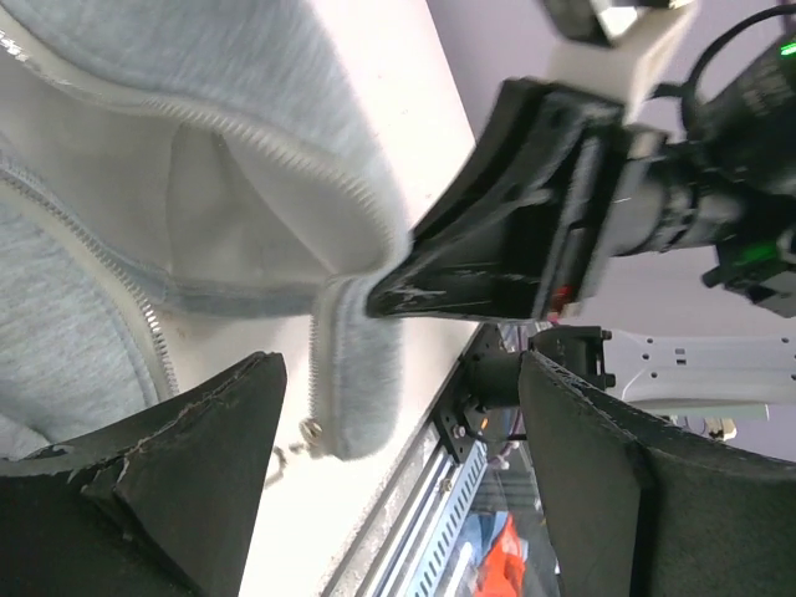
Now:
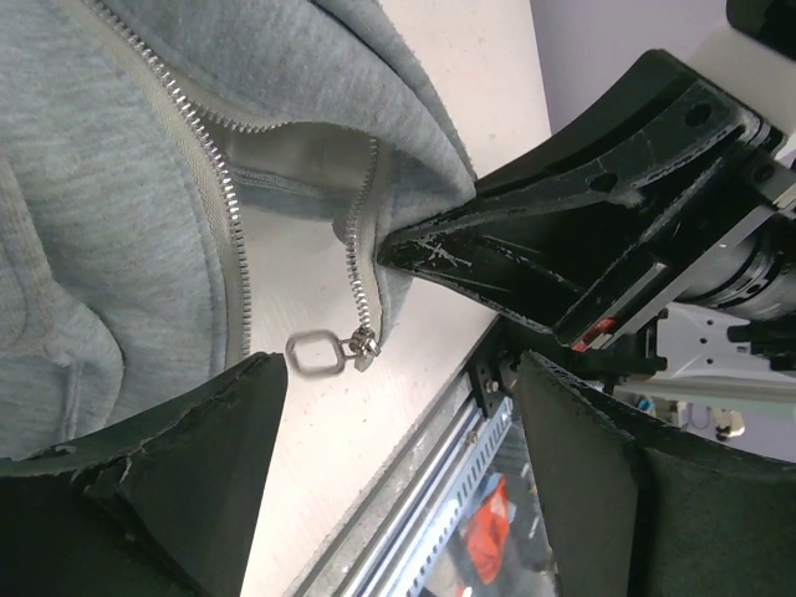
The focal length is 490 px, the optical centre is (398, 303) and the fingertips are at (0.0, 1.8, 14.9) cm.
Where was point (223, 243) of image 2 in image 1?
[148, 354]
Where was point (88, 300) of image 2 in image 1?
[31, 423]
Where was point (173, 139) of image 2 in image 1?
[91, 275]
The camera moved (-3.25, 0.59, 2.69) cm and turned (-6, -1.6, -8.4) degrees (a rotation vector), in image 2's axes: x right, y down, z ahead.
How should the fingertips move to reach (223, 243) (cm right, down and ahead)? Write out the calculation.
In image 1: (148, 354)
Lens distortion: small
Without the rotation = (148, 354) rotated by (6, 1.6, 8.4) degrees = (164, 267)
Shift in x = 164 - 223 = -59 px
Pixels from centre = 164 - 398 = -234 px
Depth = (focal length × move right - pixels from centre × move ahead) / shift = (490 × (-3.25) - (-234) × 2.69) / (-59) = (-1592.5 - (-629.46)) / (-59) = -963.04 / (-59) = 16.3 cm
Right of the camera = (x - centre x) × depth / focal length = (223 - 398) × 16.3 / 490 = -5.8 cm
Down from the camera = (y - centre y) × depth / focal length = (243 - 303) × 16.3 / 490 = -2.0 cm
Offset = (right, down, depth) - fingertips = (-5.8, -2.0, 16.3) - (0.0, 1.8, 14.9) = (-5.8, -3.8, 1.4) cm
Would the fingertips close on that exact spot? no
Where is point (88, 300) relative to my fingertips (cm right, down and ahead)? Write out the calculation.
In image 1: (31, 423)
Lens distortion: small
Without the rotation = (31, 423) rotated by (6, 1.6, 8.4) degrees = (47, 317)
Shift in x = 47 - 88 = -41 px
Pixels from centre = 47 - 398 = -351 px
Depth = (focal length × move right - pixels from centre × move ahead) / shift = (490 × (-3.25) - (-351) × 2.69) / (-41) = (-1592.5 - (-944.19)) / (-41) = -648.31 / (-41) = 15.8 cm
Right of the camera = (x - centre x) × depth / focal length = (88 - 398) × 15.8 / 490 = -10.0 cm
Down from the camera = (y - centre y) × depth / focal length = (300 - 303) × 15.8 / 490 = -0.1 cm
Offset = (right, down, depth) - fingertips = (-10.0, -0.1, 15.8) - (0.0, 1.8, 14.9) = (-10.0, -1.9, 0.9) cm
Would the fingertips close on that exact spot? no
